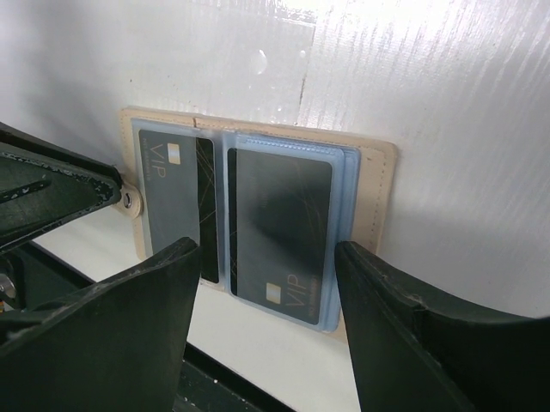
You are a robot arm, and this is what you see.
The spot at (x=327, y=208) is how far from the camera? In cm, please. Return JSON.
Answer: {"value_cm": 15.3}
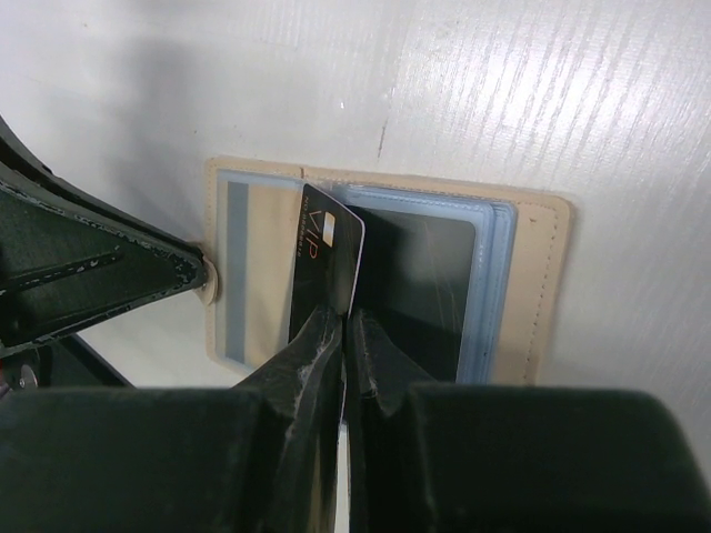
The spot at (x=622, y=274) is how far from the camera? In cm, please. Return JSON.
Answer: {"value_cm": 12.1}
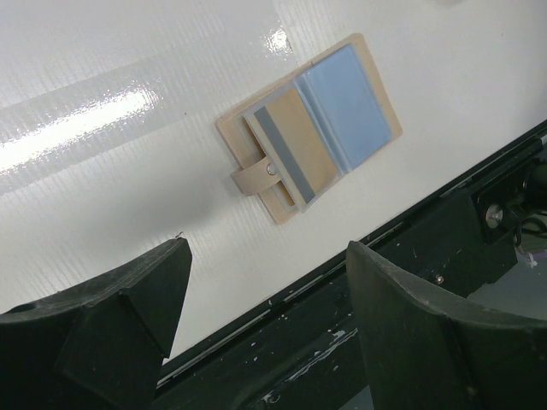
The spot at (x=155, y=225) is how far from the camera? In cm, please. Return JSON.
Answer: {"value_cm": 25.5}
